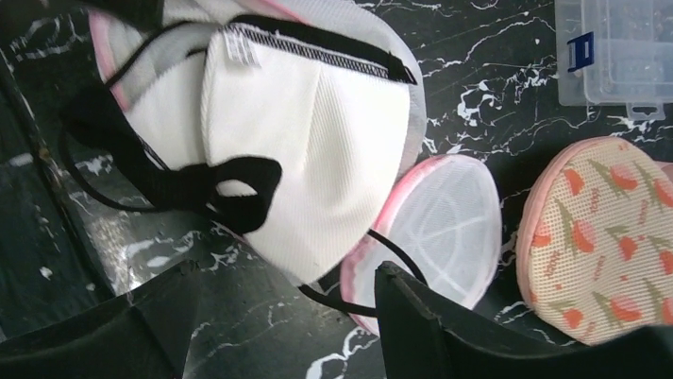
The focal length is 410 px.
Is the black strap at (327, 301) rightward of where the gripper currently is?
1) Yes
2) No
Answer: 1) Yes
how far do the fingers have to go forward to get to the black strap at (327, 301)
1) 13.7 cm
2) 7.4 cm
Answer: 2) 7.4 cm
